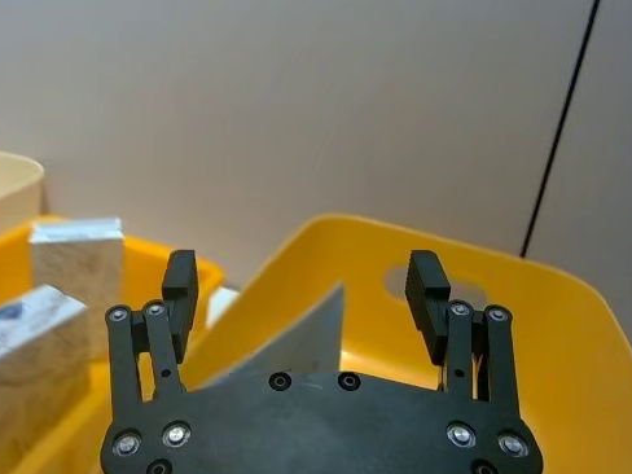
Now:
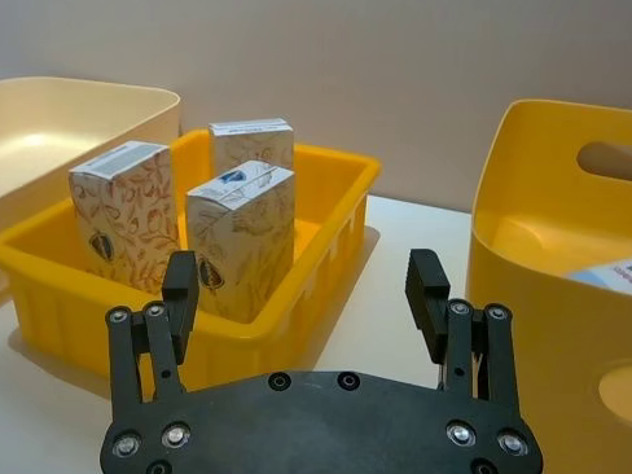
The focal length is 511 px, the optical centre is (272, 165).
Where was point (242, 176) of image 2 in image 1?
[19, 313]
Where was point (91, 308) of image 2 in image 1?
out of view
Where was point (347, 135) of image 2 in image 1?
[214, 226]
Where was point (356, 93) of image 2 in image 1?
[223, 185]
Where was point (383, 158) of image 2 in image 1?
[250, 254]
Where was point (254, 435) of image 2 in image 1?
on the gripper
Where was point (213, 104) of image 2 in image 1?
[80, 180]
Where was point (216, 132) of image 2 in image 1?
[34, 238]
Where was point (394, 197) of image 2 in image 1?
hidden
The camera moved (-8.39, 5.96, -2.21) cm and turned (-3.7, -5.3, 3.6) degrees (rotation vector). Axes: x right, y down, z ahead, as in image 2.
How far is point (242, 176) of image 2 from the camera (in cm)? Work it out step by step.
Match in image 1: (19, 313)
Lens distortion: small
Corrected for the turn = (19, 313) rotated by (3.7, 5.3, -3.6) degrees = (87, 286)
Shift in x = 87 - 242 = -155 px
Pixels from centre = 87 - 272 = -185 px
Depth = (focal length · move right - pixels from centre · move ahead) / shift = (511 · (-8.39) - (-185) · (-2.21)) / (-155) = (-4287.29 - 408.85) / (-155) = -4696.14 / (-155) = 30.3 cm
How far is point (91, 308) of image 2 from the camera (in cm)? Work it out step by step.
Match in image 1: out of view, so can't triangulate
Depth ≈ 26.2 cm
